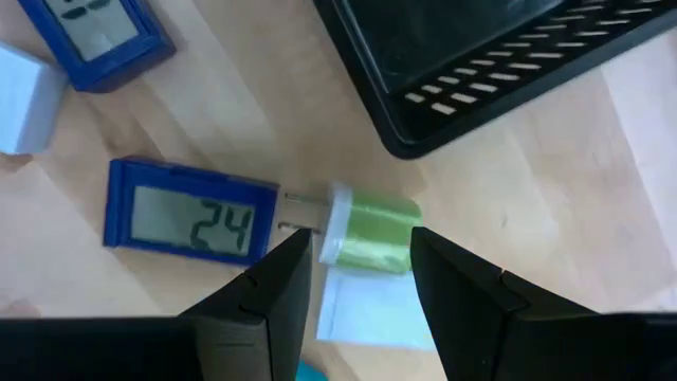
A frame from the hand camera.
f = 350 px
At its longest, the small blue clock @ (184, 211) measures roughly 6.2 cm.
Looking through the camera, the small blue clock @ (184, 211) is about 13.8 cm away.
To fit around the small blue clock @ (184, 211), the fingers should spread 3.5 cm.
